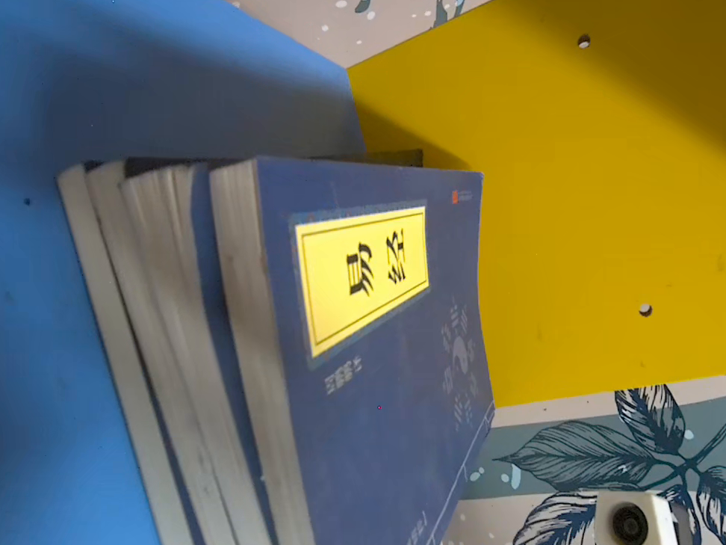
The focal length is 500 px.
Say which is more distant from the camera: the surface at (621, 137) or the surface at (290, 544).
The surface at (621, 137).
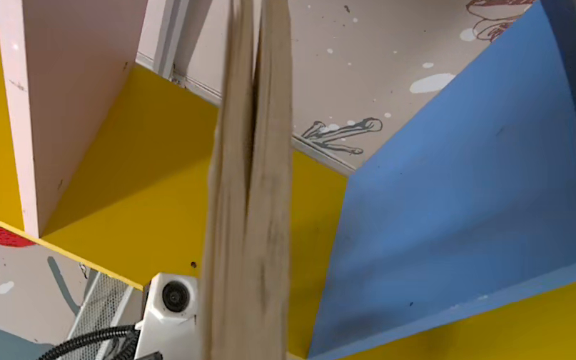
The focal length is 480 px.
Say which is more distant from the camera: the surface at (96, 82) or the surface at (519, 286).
The surface at (96, 82).
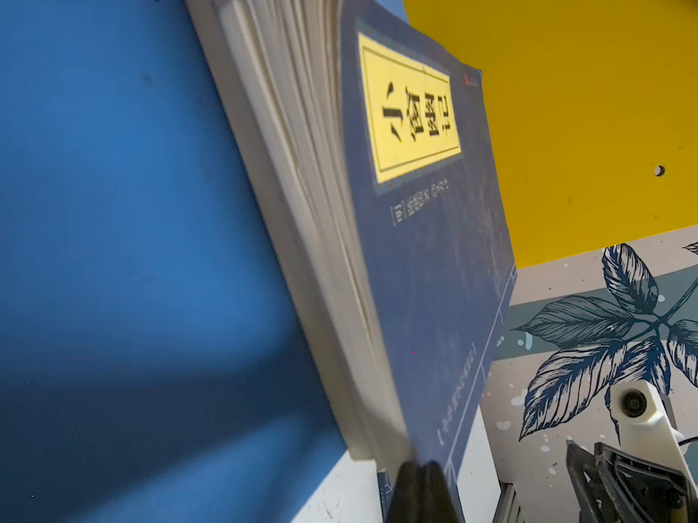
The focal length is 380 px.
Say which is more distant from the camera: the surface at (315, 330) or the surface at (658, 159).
The surface at (658, 159).
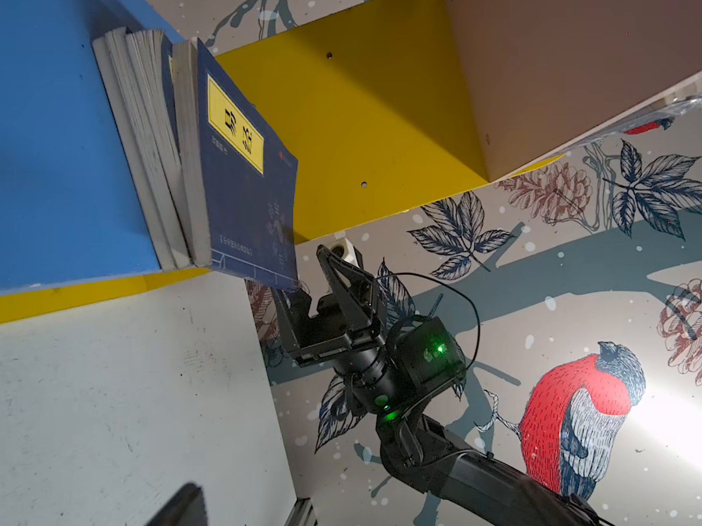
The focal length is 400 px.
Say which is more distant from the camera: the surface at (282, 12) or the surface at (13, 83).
The surface at (282, 12).
